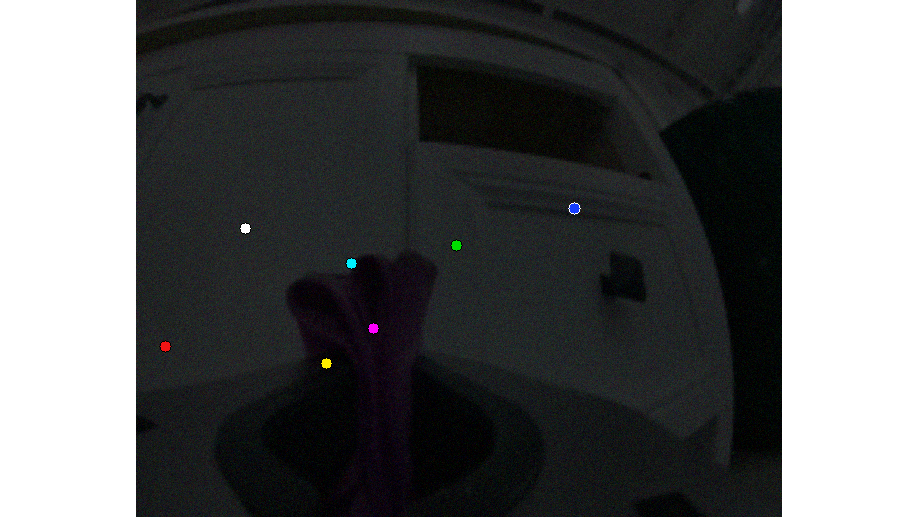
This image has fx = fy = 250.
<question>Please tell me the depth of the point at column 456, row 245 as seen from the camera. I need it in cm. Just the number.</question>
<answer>14.2</answer>
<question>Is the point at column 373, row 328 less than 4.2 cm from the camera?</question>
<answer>no</answer>
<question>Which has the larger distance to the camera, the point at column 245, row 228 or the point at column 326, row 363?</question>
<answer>point at column 245, row 228</answer>
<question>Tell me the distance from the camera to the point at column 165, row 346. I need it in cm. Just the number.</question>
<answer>8.1</answer>
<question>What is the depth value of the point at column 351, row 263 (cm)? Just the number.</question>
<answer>13.1</answer>
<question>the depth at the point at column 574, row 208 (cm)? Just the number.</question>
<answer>18.3</answer>
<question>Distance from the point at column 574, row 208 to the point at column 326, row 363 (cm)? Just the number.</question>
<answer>18.1</answer>
